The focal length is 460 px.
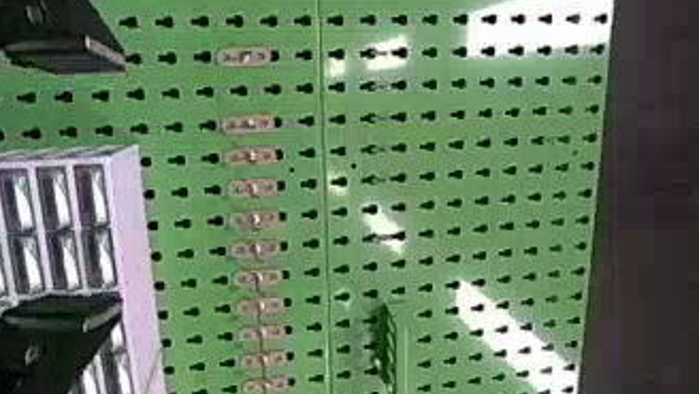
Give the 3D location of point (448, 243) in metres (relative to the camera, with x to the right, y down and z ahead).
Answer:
(0.169, 0.080, 0.808)

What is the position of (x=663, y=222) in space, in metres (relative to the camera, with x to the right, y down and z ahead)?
(0.644, 0.051, 0.983)

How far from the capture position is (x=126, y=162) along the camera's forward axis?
23.45 inches

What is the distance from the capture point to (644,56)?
878mm

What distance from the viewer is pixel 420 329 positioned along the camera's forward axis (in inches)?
32.80

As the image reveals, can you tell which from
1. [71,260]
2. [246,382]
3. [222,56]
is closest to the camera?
[71,260]

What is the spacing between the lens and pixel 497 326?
867 mm

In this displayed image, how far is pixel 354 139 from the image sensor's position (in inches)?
28.69

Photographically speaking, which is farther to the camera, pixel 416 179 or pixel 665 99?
pixel 665 99

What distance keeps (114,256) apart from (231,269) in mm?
219

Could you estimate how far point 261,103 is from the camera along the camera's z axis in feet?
2.25

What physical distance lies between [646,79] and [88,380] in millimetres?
1052

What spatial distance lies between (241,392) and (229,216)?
31.4 centimetres

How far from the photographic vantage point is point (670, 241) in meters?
1.00

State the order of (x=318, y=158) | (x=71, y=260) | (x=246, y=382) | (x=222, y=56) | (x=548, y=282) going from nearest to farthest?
1. (x=71, y=260)
2. (x=222, y=56)
3. (x=318, y=158)
4. (x=246, y=382)
5. (x=548, y=282)

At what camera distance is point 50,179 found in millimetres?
513

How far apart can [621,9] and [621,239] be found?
0.45m

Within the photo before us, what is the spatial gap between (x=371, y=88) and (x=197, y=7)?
0.29 m

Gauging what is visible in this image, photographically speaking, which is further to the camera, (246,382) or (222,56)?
(246,382)

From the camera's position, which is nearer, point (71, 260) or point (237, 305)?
point (71, 260)

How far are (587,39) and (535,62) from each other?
9.8cm

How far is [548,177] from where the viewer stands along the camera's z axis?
2.693ft

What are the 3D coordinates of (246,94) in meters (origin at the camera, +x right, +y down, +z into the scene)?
(-0.159, -0.157, 0.692)
